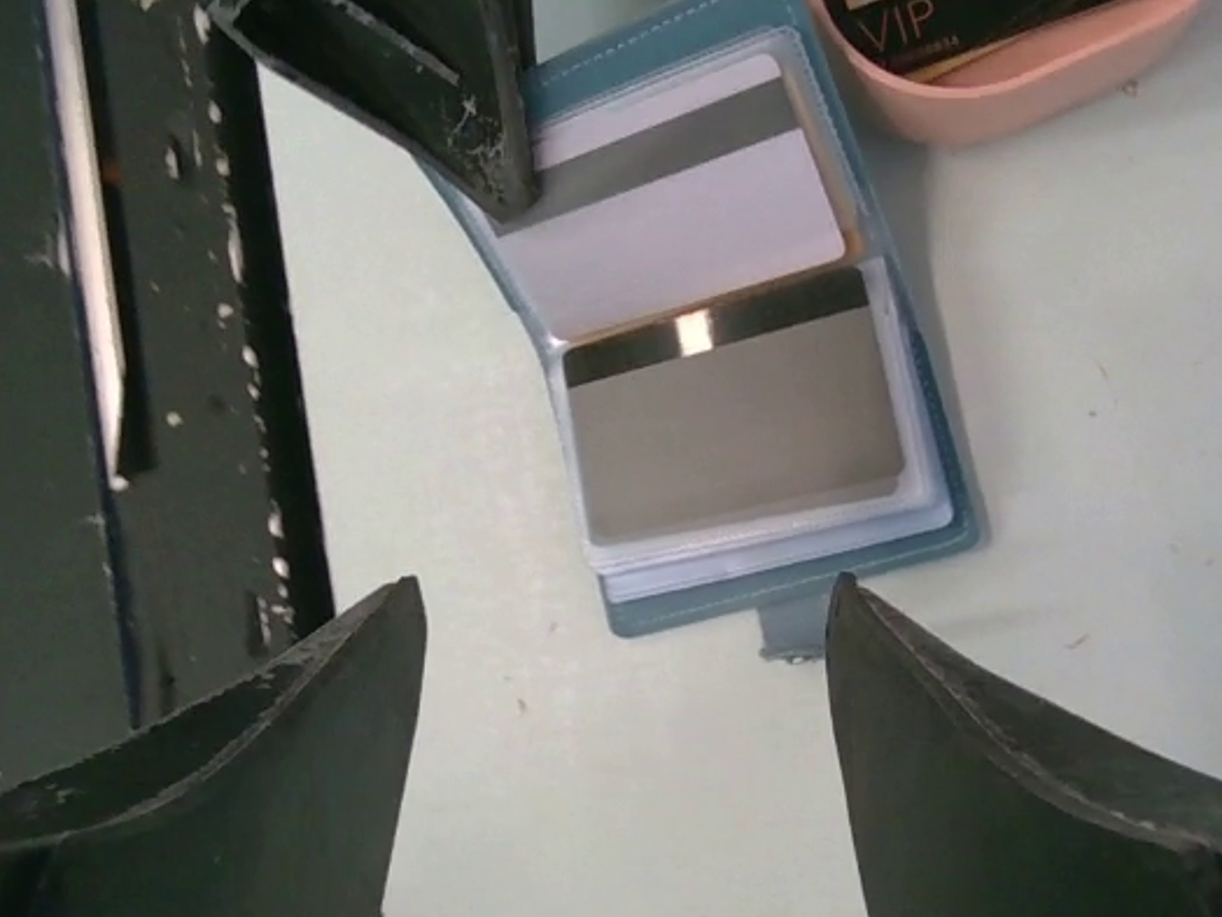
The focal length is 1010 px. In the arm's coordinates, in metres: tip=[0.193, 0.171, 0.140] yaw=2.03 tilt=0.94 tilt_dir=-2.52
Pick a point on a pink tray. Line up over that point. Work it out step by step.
Pink tray: at (1073, 59)
Going straight down, the gripper lands at: (723, 569)
Error right in the image ~ 0.086 m
Error up in the image ~ 0.122 m
Image right, in the arm's axes = (cos(yaw), sin(yaw)) = (cos(2.03), sin(2.03)) = (-0.443, 0.896)
Image up, in the arm's axes = (-sin(yaw), cos(yaw)) = (-0.896, -0.443)
Move = error right * image right + error up * image up = 0.086 * (-0.443, 0.896) + 0.122 * (-0.896, -0.443) = (-0.147, 0.023) m
Target = tip + move = (0.193, 0.171) + (-0.147, 0.023) = (0.046, 0.194) m
Length of the move = sqrt((-0.147)**2 + 0.023**2) = 0.149 m
Already lined up (within 0.02 m)? 0.149 >= 0.02, so no
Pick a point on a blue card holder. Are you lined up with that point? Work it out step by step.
Blue card holder: at (745, 15)
Going straight down, the gripper lands at: (723, 569)
Error right in the image ~ 0.012 m
Error up in the image ~ 0.122 m
Image right, in the arm's axes = (cos(yaw), sin(yaw)) = (cos(2.03), sin(2.03)) = (-0.443, 0.896)
Image up, in the arm's axes = (-sin(yaw), cos(yaw)) = (-0.896, -0.443)
Move = error right * image right + error up * image up = 0.012 * (-0.443, 0.896) + 0.122 * (-0.896, -0.443) = (-0.115, -0.043) m
Target = tip + move = (0.193, 0.171) + (-0.115, -0.043) = (0.078, 0.128) m
Length of the move = sqrt((-0.115)**2 + (-0.043)**2) = 0.123 m
Lined up (within 0.02 m)? 0.123 >= 0.02, so no
